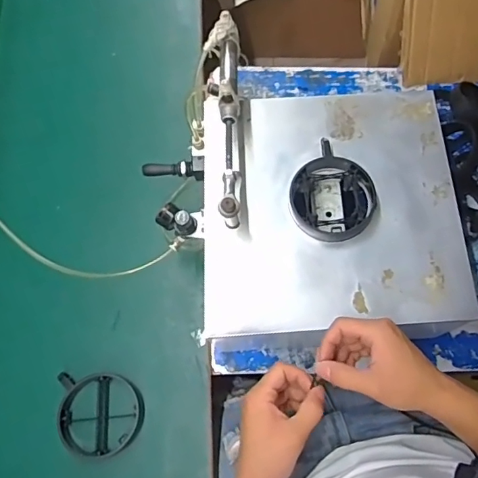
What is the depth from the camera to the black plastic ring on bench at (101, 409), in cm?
61.0
